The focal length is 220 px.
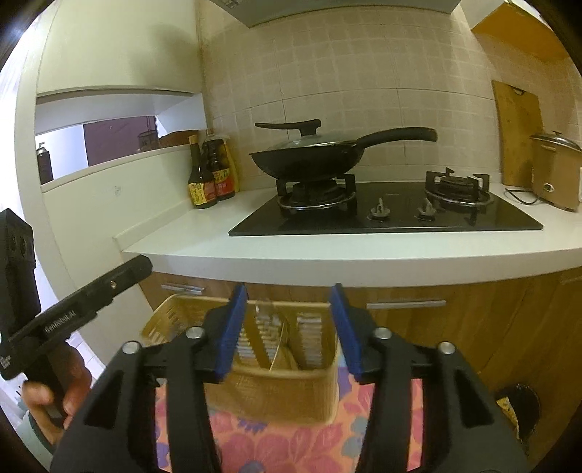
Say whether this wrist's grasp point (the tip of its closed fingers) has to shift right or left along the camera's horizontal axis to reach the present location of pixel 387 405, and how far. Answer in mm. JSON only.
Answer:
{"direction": "right", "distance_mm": 26}

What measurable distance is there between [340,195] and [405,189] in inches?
8.58

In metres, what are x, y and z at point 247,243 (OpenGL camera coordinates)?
(-0.081, -0.014, -0.422)

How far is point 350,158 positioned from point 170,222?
600mm

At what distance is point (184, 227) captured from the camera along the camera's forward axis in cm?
59.8

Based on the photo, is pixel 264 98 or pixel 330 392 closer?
pixel 330 392

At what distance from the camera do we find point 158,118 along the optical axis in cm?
92.7

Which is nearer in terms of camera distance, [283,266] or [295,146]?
[283,266]

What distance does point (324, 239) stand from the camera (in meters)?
0.39

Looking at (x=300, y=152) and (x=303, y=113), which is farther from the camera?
(x=303, y=113)

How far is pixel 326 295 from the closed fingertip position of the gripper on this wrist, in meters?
0.25

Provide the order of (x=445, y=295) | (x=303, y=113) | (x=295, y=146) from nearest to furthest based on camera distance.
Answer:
(x=445, y=295) → (x=295, y=146) → (x=303, y=113)

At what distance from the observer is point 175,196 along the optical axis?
28.98 inches

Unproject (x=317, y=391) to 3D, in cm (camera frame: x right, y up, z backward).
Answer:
(2.2, -12.1, -14.4)

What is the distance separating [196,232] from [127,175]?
30.8 cm

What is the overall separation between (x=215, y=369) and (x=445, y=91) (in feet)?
3.30

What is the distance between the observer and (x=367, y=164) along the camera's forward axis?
0.80m

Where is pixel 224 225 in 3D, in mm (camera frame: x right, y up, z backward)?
(-166, 29, -552)

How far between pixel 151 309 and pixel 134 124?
1132mm

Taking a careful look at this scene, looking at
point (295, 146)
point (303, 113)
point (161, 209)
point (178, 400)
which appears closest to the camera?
point (178, 400)

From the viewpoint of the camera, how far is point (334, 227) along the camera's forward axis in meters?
0.41

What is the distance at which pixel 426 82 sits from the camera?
1.901ft

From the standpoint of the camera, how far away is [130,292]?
1.740 ft

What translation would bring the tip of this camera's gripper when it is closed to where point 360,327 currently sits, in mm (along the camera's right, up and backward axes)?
(28, 0, 46)

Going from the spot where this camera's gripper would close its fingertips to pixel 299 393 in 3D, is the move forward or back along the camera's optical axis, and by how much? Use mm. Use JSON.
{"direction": "forward", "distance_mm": 20}

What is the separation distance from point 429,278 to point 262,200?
0.57m

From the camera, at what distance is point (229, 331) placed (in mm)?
84
